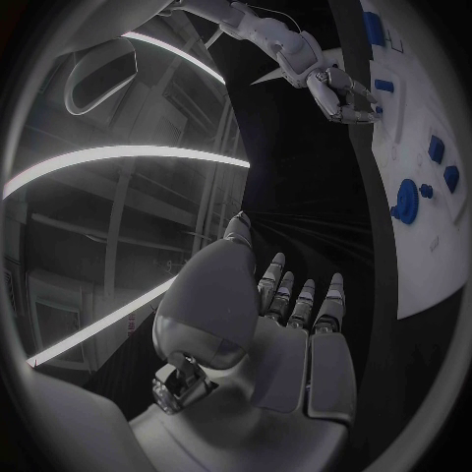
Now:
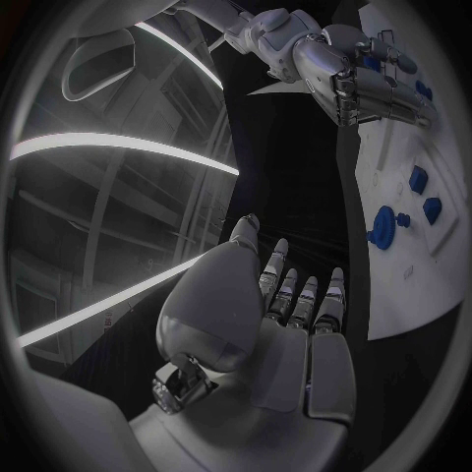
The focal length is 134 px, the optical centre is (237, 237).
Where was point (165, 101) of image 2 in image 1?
[168, 105]
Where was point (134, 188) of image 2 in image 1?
[147, 194]
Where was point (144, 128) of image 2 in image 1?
[150, 135]
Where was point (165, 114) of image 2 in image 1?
[170, 118]
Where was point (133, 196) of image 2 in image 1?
[146, 202]
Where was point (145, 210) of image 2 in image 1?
[159, 214]
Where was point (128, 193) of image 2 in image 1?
[141, 200]
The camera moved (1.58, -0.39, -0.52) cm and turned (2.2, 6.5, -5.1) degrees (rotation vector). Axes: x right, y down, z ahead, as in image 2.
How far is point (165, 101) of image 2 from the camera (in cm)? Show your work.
Match in image 1: (168, 105)
Lens distortion: too large to triangulate
Estimated depth ≈ 155.8 cm
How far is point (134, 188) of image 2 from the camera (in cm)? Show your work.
Match in image 1: (147, 194)
Lens distortion: too large to triangulate
Estimated depth ≈ 148.8 cm
